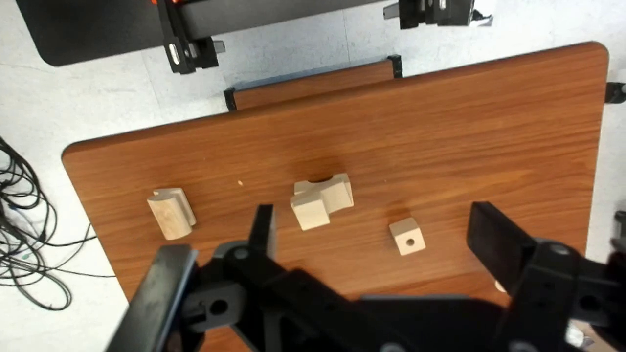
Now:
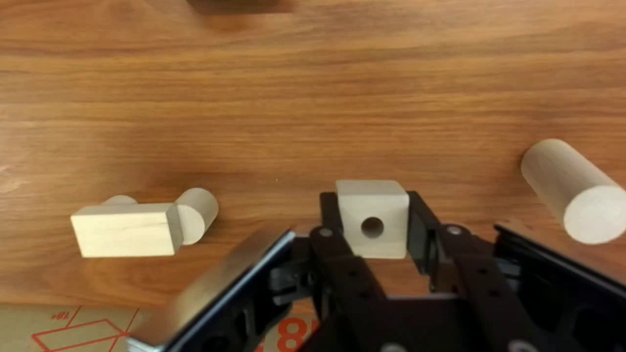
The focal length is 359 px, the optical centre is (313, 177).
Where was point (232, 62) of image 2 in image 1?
[327, 229]
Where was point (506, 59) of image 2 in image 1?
[462, 207]
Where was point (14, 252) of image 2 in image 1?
[212, 337]
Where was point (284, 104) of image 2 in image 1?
[355, 243]
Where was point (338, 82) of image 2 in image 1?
[381, 229]
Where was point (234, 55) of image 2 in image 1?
[328, 226]
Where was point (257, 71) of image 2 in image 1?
[340, 231]
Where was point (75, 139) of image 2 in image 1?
hidden
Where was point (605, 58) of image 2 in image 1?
[508, 199]
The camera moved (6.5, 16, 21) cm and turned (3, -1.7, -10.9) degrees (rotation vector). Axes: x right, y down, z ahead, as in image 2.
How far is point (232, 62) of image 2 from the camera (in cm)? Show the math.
In image 1: (327, 229)
Lens distortion: small
Corrected for the turn = (327, 229) rotated by (-3, 1.7, 10.9) degrees = (326, 251)
Disparity in y = 251 - 62 = 189 px
Pixels from centre = 251 - 177 = 74 px
Depth = (focal length · move down - pixels from centre · move ahead) / disparity = (359 · 16 - 74 · 21) / 189 = (5744 - 1554) / 189 = 4190 / 189 = 22.2 cm
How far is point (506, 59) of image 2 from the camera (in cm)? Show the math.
In image 1: (462, 207)
Lens distortion: small
Corrected for the turn = (462, 207) rotated by (-3, 1.7, 10.9) degrees = (465, 256)
Disparity in y = 256 - 59 = 197 px
Pixels from centre = 256 - 177 = 79 px
Depth = (focal length · move down - pixels from centre · move ahead) / disparity = (359 · 16 - 79 · 21) / 197 = (5744 - 1659) / 197 = 4085 / 197 = 20.7 cm
